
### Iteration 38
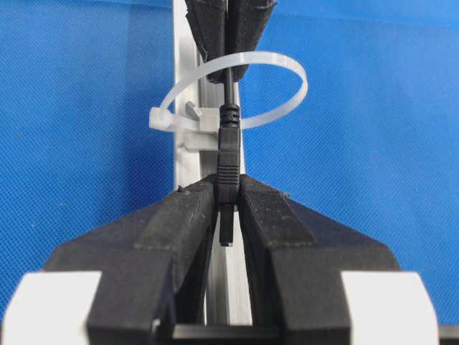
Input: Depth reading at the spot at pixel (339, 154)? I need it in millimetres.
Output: 225 mm
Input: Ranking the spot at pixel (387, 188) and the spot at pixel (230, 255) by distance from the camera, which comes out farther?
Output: the spot at pixel (387, 188)
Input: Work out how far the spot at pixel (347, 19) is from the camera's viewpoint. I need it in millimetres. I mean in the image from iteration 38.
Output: 271 mm
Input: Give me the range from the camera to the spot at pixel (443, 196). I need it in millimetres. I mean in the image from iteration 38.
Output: 220 mm

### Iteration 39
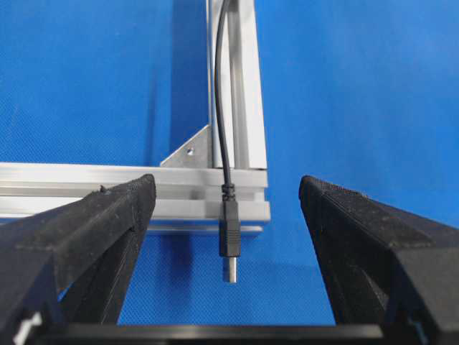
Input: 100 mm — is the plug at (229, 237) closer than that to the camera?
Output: no
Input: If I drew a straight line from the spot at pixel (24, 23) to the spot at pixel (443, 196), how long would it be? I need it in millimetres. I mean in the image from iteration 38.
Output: 231 mm
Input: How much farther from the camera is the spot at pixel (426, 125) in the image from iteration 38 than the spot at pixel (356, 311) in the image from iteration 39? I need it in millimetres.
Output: 122 mm
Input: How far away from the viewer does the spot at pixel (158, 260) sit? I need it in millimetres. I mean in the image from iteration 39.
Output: 246 mm
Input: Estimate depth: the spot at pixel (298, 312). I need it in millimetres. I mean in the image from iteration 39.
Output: 246 mm
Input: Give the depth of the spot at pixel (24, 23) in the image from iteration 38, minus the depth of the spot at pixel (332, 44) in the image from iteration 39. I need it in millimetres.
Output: -101 mm
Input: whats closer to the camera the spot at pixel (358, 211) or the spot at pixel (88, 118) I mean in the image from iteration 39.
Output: the spot at pixel (358, 211)
